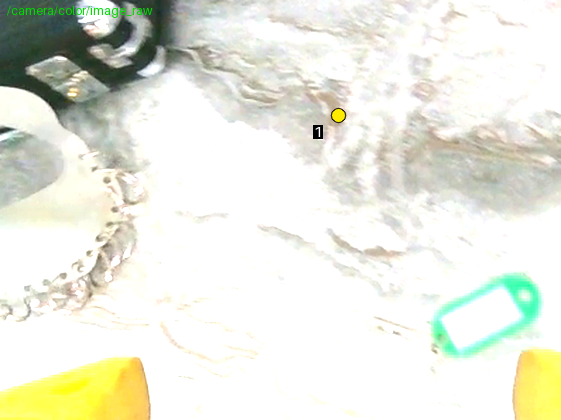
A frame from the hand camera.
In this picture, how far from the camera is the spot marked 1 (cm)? 29.7
